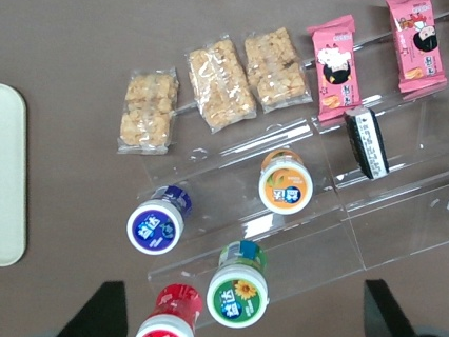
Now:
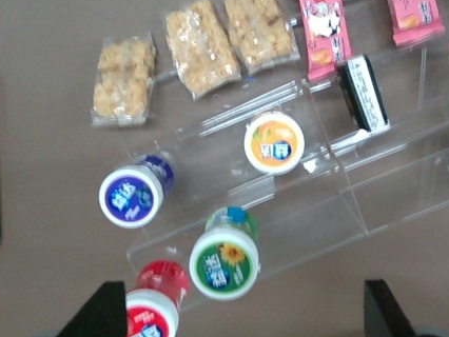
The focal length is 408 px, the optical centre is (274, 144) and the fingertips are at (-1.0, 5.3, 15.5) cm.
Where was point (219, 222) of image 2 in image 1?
[233, 258]
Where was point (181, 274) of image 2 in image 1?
[196, 297]
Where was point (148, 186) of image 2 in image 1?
[171, 220]
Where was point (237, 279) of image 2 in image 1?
[248, 312]
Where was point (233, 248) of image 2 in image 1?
[246, 285]
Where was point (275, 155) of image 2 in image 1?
[286, 199]
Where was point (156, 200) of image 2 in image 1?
[177, 232]
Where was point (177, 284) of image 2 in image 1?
[193, 308]
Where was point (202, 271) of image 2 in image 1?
[218, 303]
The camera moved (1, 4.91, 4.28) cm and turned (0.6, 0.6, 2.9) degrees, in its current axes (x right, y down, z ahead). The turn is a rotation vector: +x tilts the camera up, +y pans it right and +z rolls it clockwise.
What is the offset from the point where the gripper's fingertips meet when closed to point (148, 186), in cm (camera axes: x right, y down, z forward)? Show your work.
In image 1: (171, 220)
Lens distortion: small
Without the rotation = (171, 220) rotated by (-0.6, -0.6, -2.9) degrees = (170, 230)
Parallax in y = 230 - 186 = 44 px
Pixels from centre = 230 - 144 = 86 px
Depth = (focal length · move down - pixels from centre · move ahead) / parallax = (408 · 4.91 - 86 · 4.28) / 44 = (2003.28 - 368.08) / 44 = 1635.2 / 44 = 37.2 cm
Right of the camera = (x - centre x) · depth / focal length = (148 - 274) · 37.2 / 408 = -11.5 cm
Down from the camera = (y - centre y) · depth / focal length = (186 - 144) · 37.2 / 408 = 3.8 cm
From the fingertips = (right, down, depth) - fingertips = (-11.5, 3.8, 37.2) - (-1.0, 5.3, 15.5) = (-10.5, -1.5, 21.7) cm
Between the fingers? no
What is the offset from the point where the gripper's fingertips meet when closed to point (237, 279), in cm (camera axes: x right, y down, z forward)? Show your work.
In image 1: (248, 312)
Lens distortion: small
Without the rotation = (248, 312) rotated by (-0.6, -0.6, -2.9) degrees = (252, 318)
Parallax in y = 318 - 279 = 39 px
Pixels from centre = 318 - 144 = 174 px
Depth = (focal length · move down - pixels from centre · move ahead) / parallax = (408 · 4.91 - 174 · 4.28) / 39 = (2003.28 - 744.72) / 39 = 1258.56 / 39 = 32.3 cm
Right of the camera = (x - centre x) · depth / focal length = (237 - 274) · 32.3 / 408 = -2.9 cm
Down from the camera = (y - centre y) · depth / focal length = (279 - 144) · 32.3 / 408 = 10.7 cm
From the fingertips = (right, down, depth) - fingertips = (-2.9, 10.7, 32.3) - (-1.0, 5.3, 15.5) = (-1.9, 5.4, 16.8) cm
Between the fingers? no
